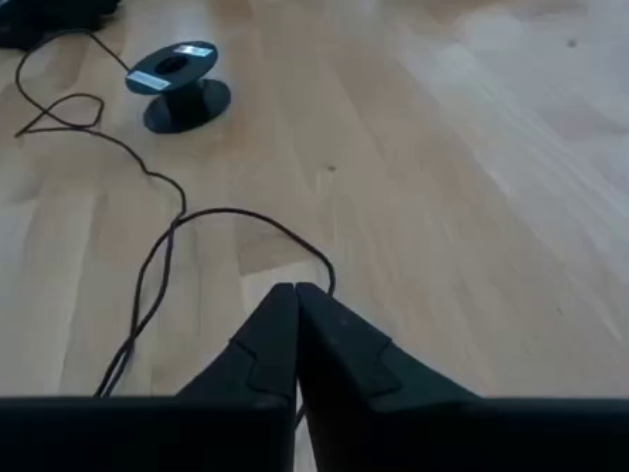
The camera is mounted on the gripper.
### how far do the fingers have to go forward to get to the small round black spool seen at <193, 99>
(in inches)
9.5 inches forward.

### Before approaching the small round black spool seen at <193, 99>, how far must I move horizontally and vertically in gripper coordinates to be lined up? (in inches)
2.1 inches left / 0.9 inches up.

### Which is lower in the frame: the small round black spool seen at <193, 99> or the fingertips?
The fingertips.

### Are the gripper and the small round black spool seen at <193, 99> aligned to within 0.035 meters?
no

